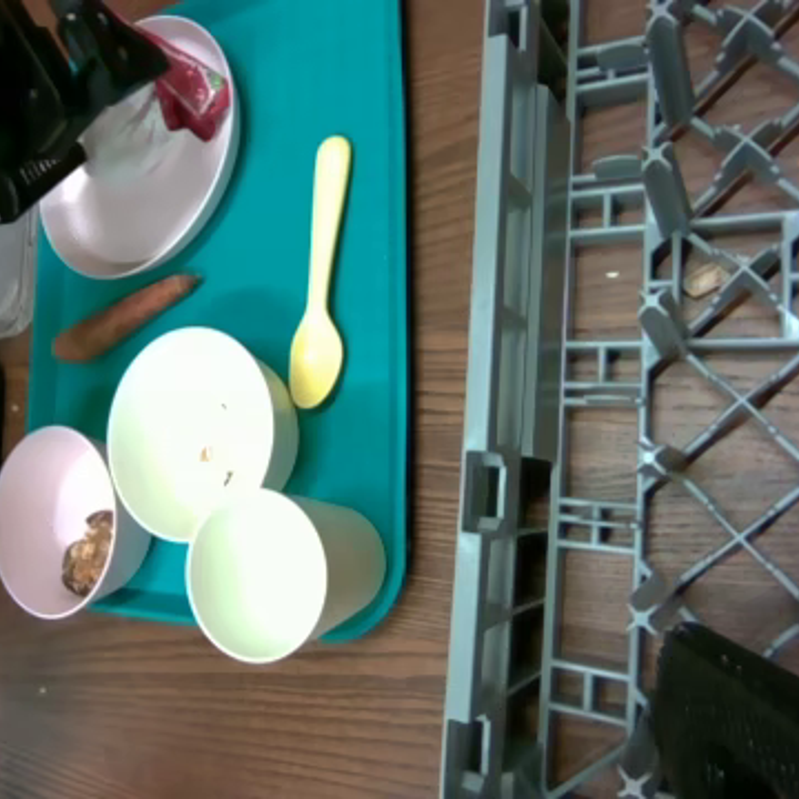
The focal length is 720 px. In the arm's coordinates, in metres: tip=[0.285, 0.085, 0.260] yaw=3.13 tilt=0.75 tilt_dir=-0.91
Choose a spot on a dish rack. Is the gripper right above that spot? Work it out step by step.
Dish rack: at (562, 540)
Where the gripper would land: (609, 546)
Error right in the picture: about -0.019 m
Error up in the picture: about 0.002 m
Picture right, in the arm's axes = (cos(yaw), sin(yaw)) = (cos(3.13), sin(3.13)) = (-1.000, 0.012)
Picture up, in the arm's axes = (-sin(yaw), cos(yaw)) = (-0.012, -1.000)
Move = error right * picture right + error up * picture up = -0.019 * (-1.000, 0.012) + 0.002 * (-0.012, -1.000) = (0.019, -0.002) m
New position = tip + move = (0.285, 0.085) + (0.019, -0.002) = (0.304, 0.083) m
Length of the move = sqrt(0.019^2 + (-0.002)^2) = 0.019 m
Lined up (within 0.02 m)? 0.019 < 0.02, so yes
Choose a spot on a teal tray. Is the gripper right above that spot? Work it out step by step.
Teal tray: at (314, 52)
Where the gripper would land: (609, 546)
Error right in the picture: about -0.158 m
Error up in the picture: about 0.292 m
Picture right, in the arm's axes = (cos(yaw), sin(yaw)) = (cos(3.13), sin(3.13)) = (-1.000, 0.012)
Picture up, in the arm's axes = (-sin(yaw), cos(yaw)) = (-0.012, -1.000)
Move = error right * picture right + error up * picture up = -0.158 * (-1.000, 0.012) + 0.292 * (-0.012, -1.000) = (0.154, -0.294) m
New position = tip + move = (0.285, 0.085) + (0.154, -0.294) = (0.439, -0.209) m
Length of the move = sqrt(0.154^2 + (-0.294)^2) = 0.332 m
Lined up (within 0.02 m)? 0.332 >= 0.02, so no
